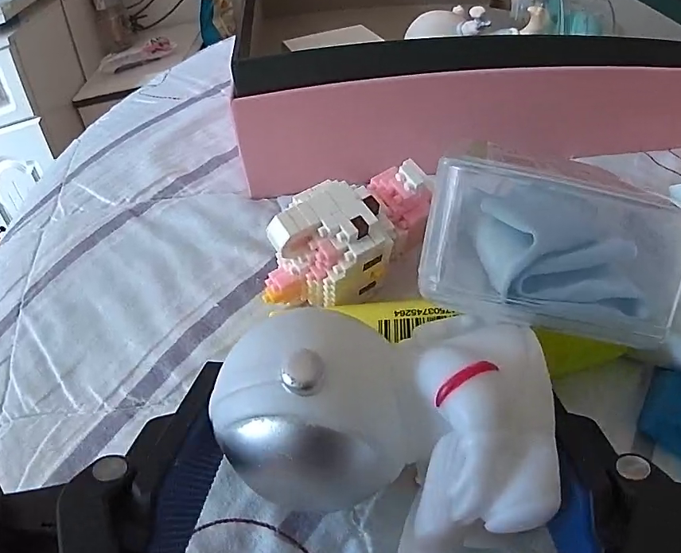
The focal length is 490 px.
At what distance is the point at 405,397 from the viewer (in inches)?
3.21

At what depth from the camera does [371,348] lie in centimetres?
8.6

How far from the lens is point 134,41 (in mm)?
1125

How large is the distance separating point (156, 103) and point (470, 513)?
26.6 centimetres

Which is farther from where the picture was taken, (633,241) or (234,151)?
(234,151)

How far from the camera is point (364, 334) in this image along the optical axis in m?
0.089

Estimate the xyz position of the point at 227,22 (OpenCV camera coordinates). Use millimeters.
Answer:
(-298, -646, 1119)

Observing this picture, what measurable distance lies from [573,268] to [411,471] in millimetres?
60

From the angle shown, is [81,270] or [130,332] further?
[81,270]

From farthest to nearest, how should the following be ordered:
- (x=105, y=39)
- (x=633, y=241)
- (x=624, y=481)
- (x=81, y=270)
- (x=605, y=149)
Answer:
(x=105, y=39) > (x=605, y=149) > (x=81, y=270) > (x=633, y=241) > (x=624, y=481)

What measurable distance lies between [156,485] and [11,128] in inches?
42.50

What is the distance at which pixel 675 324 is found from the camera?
0.100 meters

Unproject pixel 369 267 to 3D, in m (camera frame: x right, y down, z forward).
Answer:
(0.008, -0.002, 0.134)

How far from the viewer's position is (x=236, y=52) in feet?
0.534

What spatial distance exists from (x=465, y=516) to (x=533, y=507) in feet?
0.037

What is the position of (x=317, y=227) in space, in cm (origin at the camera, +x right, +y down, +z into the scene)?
(-0.6, -1.3, 12.6)

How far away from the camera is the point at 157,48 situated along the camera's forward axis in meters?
1.037

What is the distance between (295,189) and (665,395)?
14.9 centimetres

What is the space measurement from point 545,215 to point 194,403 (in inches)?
3.14

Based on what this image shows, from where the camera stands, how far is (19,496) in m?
0.069

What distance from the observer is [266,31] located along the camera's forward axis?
308mm

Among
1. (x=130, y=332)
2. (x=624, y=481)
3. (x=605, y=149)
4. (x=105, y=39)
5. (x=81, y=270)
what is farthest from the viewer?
(x=105, y=39)

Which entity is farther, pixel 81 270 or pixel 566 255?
pixel 81 270
